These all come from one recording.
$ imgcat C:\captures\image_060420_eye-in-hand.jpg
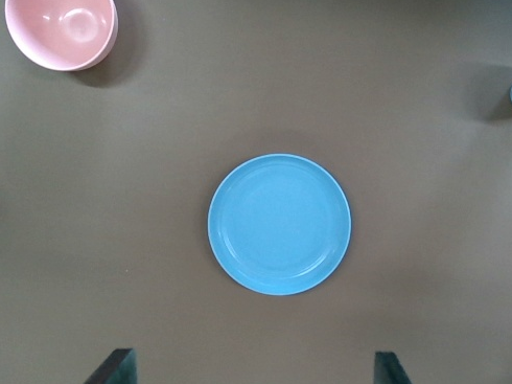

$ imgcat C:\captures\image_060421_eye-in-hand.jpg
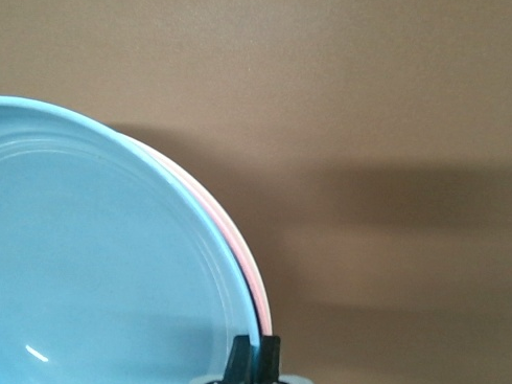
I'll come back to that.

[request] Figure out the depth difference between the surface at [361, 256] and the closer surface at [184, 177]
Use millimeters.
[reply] 28
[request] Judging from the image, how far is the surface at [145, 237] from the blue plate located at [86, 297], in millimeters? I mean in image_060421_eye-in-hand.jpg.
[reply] 43
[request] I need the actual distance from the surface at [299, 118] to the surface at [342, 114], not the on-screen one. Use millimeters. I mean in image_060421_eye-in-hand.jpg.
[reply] 20
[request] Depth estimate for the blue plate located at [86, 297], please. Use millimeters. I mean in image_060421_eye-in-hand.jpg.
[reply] 186
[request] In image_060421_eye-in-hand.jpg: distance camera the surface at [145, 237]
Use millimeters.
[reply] 173
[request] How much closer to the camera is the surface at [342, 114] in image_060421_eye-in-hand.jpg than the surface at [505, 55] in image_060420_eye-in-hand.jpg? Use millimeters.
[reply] 360
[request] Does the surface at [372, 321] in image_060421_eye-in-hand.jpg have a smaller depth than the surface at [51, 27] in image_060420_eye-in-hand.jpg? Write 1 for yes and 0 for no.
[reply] 1
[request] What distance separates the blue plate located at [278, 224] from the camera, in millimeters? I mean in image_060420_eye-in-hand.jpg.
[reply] 579
